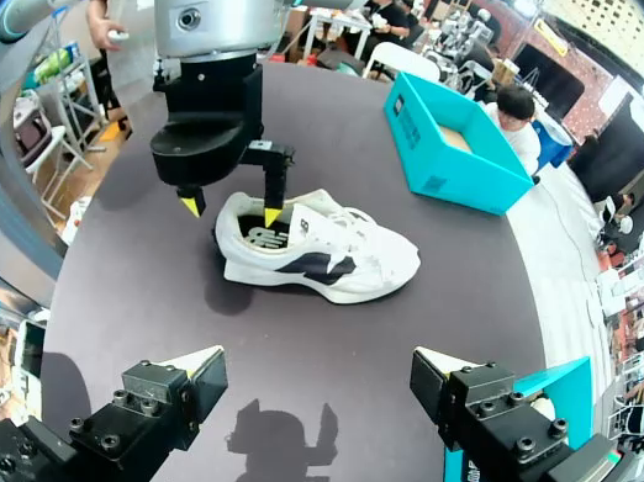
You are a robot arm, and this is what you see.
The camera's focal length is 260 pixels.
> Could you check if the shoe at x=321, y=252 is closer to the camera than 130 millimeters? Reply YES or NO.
NO.
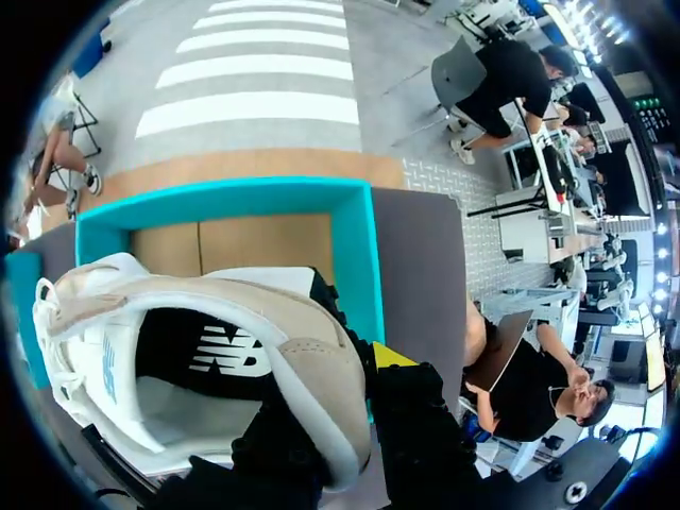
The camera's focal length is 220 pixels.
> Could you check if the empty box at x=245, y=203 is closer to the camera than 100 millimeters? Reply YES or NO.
NO.
